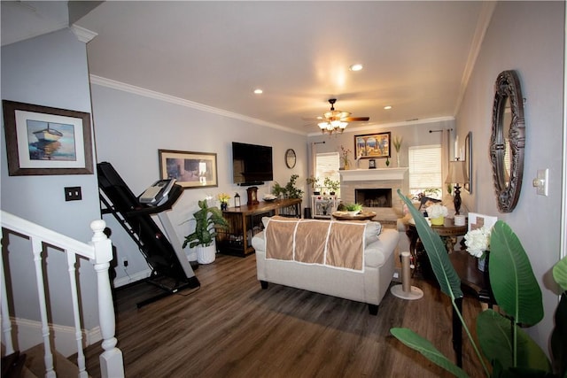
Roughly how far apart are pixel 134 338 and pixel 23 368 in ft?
2.98

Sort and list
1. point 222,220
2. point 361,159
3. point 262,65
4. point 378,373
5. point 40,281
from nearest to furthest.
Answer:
point 40,281, point 378,373, point 262,65, point 222,220, point 361,159

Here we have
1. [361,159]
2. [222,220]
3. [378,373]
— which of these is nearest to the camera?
[378,373]

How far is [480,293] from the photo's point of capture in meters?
1.55

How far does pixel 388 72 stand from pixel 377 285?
262cm

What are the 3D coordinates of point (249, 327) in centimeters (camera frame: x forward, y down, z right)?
(247, 130, -32)

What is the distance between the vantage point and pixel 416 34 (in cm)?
249

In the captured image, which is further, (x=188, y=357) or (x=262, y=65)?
(x=262, y=65)

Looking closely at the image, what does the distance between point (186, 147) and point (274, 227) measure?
2256 mm

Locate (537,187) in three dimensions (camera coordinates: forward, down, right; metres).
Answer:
(1.33, -0.01, 1.28)

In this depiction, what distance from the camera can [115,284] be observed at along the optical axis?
3.43 metres

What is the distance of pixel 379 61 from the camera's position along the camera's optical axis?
10.0 ft

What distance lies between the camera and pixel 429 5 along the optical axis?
6.77 feet

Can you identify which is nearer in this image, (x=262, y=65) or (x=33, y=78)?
(x=33, y=78)

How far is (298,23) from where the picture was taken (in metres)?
2.25

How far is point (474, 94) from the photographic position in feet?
10.4

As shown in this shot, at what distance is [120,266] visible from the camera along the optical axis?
3.48 metres

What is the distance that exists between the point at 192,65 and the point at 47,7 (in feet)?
4.10

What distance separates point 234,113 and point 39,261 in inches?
169

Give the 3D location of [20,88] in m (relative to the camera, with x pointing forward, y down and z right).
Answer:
(1.96, -0.75, -1.95)

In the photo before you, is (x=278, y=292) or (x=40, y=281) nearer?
(x=40, y=281)

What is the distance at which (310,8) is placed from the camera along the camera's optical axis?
2.05m

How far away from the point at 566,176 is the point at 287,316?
2.34m
